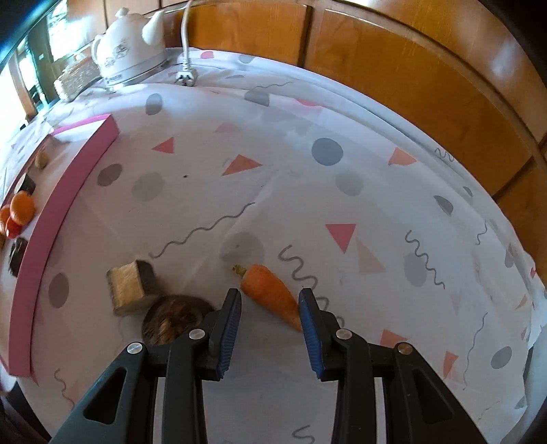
> distance the point at [281, 343] and the point at [274, 199]
(Unit: centimetres)
~10.6 centimeters
> What's the camera depth reading for the point at [243, 407]? (Unit: centimetres)
~9.8 centimeters
> Looking at this photo, what's the depth of the point at [274, 199]? (Unit: centimetres)
~16.5 centimeters
> how far is the point at [196, 130] from the point at [445, 294] in real life
(Unit: centimetres)
~30.0 centimeters
> Camera-wise, the point at [281, 343] or the point at [445, 294], which is closer?
the point at [281, 343]
> How far is the point at [217, 287] from me, looking through this camera? (Unit: centimetres)
~13.1 centimeters
